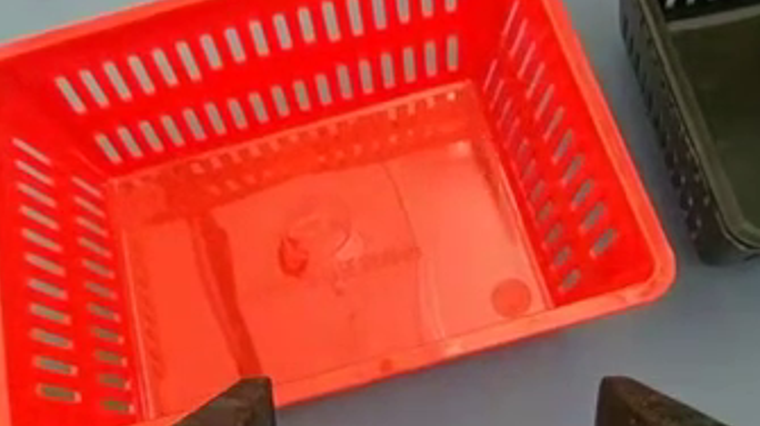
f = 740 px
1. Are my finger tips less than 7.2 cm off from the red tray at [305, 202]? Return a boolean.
false
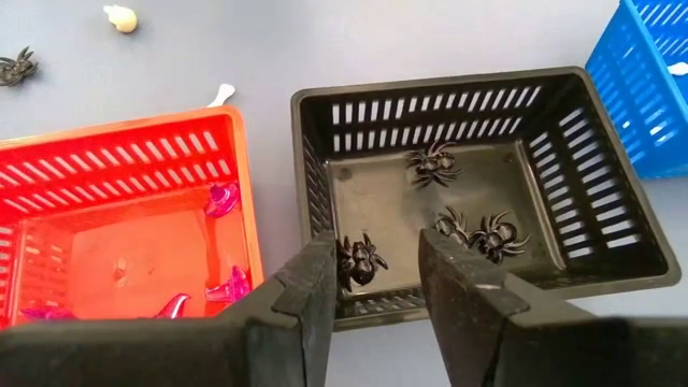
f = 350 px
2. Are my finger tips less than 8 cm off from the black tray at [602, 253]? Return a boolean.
false
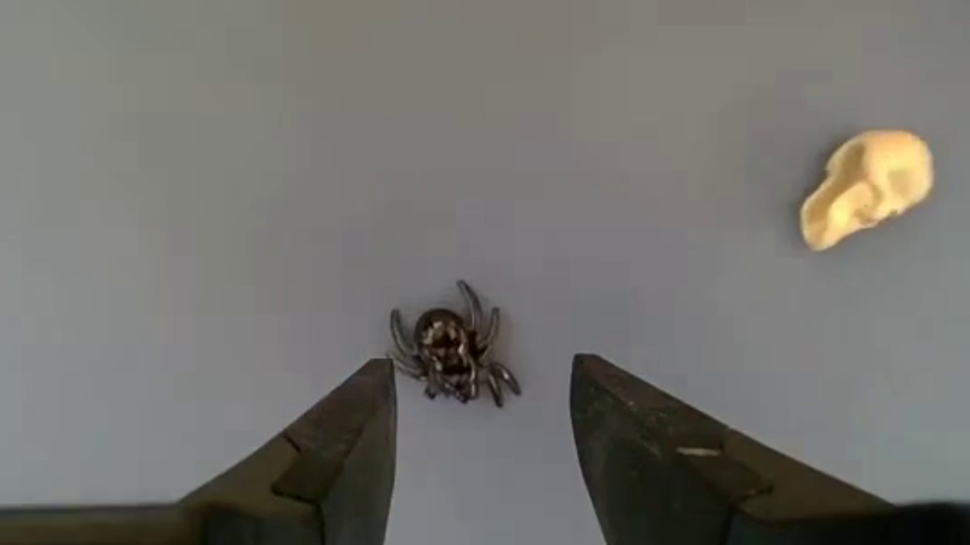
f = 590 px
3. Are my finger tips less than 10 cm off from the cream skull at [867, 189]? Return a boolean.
true
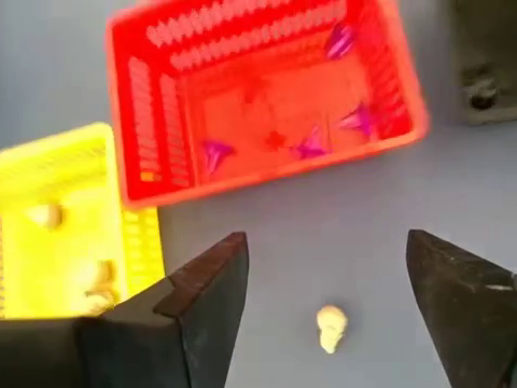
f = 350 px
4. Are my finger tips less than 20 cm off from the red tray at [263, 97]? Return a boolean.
true
